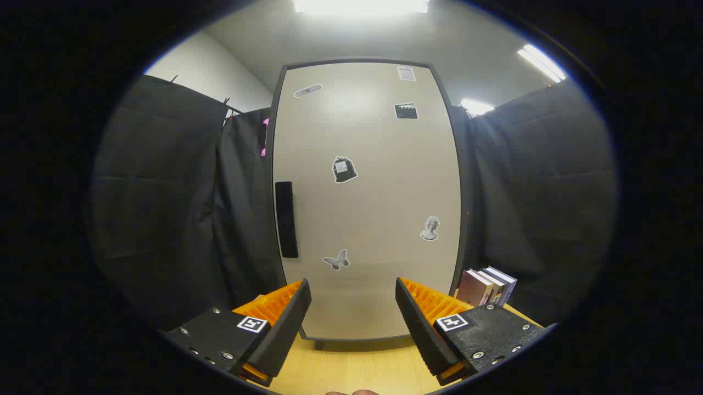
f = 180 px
Question: does the clapperboard near x=406, y=110 sit closer to the lens than the spot at x=255, y=175 does
A) Yes
B) No
Answer: A

Question: Does the spot at x=237, y=129 appear deeper in the image than the spot at x=406, y=179?
A) Yes
B) No
Answer: A

Question: how far away is the bust near x=430, y=229 from the camera in this shot
A) 0.290 metres
B) 0.524 metres
C) 0.161 metres
D) 0.089 metres
Answer: A

Question: From the bust near x=430, y=229, how far is the clapperboard near x=406, y=110?
A) 0.254 metres
B) 0.135 metres
Answer: A

